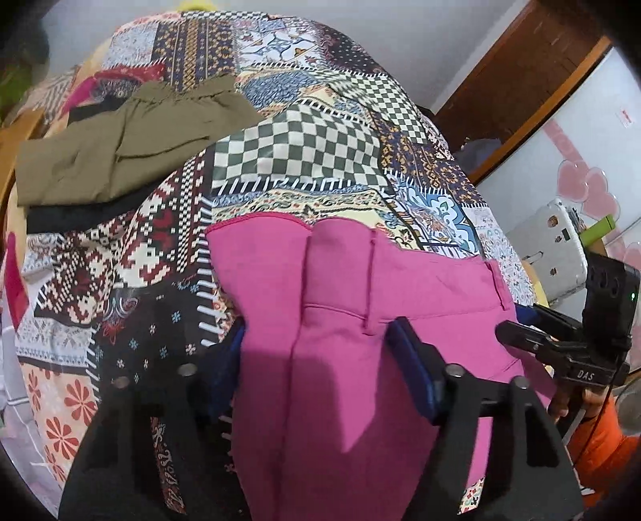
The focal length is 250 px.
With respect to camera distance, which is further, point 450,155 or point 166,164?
point 450,155

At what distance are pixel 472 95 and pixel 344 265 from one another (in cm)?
236.0

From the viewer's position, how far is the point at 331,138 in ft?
0.79

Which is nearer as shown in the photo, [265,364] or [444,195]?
[265,364]

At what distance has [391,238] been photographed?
0.625 ft

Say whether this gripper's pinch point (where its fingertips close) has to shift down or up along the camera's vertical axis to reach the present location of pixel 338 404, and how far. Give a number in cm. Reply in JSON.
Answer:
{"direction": "down", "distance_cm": 2.7}

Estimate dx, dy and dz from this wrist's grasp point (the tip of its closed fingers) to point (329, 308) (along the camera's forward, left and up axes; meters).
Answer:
(-0.020, -0.004, 0.012)

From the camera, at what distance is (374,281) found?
0.13 metres

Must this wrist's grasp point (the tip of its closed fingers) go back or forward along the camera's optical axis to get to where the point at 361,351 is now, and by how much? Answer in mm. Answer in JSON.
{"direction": "back", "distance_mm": 24}

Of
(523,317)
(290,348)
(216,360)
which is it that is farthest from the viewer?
(523,317)

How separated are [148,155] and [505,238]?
0.56 m

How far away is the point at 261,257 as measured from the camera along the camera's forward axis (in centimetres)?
12.6

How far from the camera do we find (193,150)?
21.0 cm

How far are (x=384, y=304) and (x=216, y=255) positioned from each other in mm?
94

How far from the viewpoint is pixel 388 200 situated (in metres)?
0.24

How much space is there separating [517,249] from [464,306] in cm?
99.0

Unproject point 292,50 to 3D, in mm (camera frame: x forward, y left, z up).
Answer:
(380, 62, 438)

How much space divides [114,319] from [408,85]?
2.28m

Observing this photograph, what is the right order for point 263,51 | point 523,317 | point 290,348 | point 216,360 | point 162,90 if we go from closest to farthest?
point 216,360
point 290,348
point 523,317
point 162,90
point 263,51

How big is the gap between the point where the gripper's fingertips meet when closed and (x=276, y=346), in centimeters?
3.6

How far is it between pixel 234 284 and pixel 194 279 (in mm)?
42

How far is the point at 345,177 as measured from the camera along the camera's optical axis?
0.862 feet

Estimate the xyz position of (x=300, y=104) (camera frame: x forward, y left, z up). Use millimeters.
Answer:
(228, 23, 165)

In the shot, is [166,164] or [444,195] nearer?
[166,164]

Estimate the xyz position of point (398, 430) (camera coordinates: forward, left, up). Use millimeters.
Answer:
(90, -36, -81)

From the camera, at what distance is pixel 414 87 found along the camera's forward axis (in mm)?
1644

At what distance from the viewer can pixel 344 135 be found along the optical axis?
0.821ft
